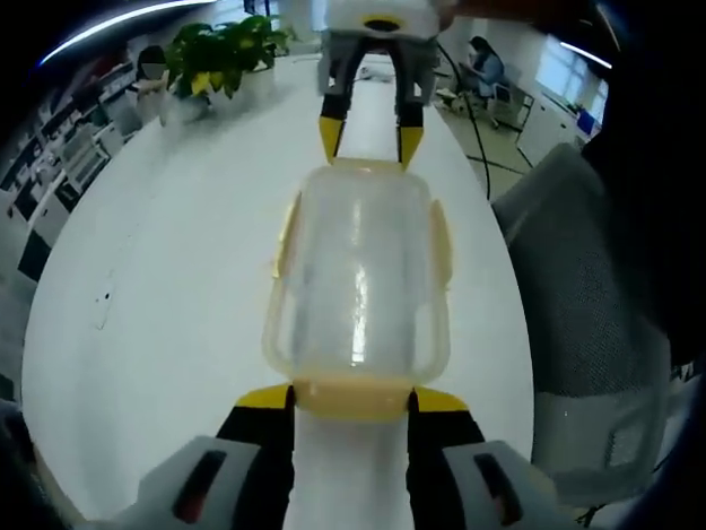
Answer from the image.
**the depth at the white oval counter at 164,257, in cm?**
25.6 centimetres

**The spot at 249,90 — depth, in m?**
0.459 metres

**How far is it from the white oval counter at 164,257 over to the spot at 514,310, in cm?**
46.0 centimetres

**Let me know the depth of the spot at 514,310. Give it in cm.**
23.3 centimetres

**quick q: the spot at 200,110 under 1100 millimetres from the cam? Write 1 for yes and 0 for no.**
1

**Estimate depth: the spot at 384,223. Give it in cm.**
21.9 centimetres

